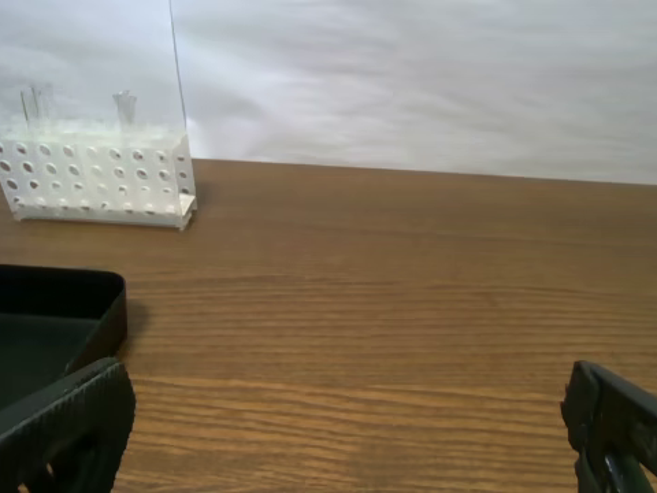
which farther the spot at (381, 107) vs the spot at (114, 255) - the spot at (381, 107)
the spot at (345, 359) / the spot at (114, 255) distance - 0.251 m
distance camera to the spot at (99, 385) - 0.091 m
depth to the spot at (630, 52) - 0.534 m
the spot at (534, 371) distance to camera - 0.325 m
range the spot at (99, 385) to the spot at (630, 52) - 0.665 m
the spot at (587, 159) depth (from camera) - 0.610 m
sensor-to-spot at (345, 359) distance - 0.330 m
